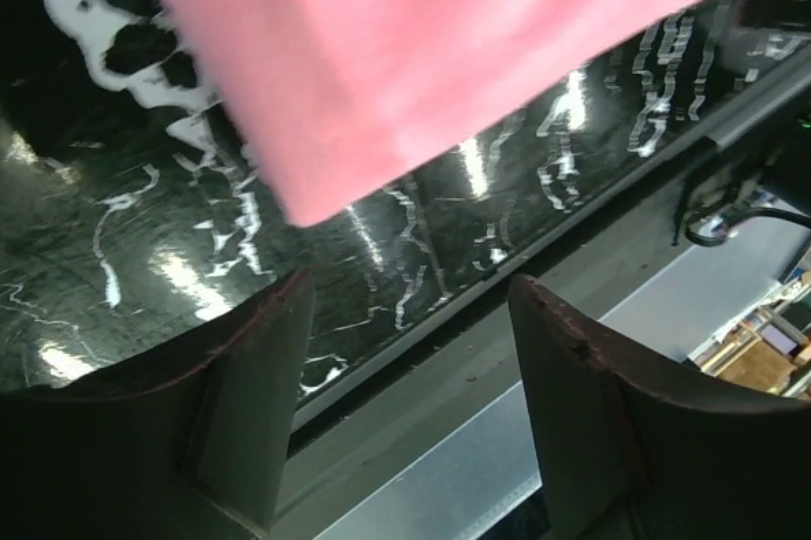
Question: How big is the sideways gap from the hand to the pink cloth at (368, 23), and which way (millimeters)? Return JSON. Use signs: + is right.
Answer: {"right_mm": -9}

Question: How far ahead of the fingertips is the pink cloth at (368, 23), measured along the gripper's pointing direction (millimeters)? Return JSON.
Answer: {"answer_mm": 22}

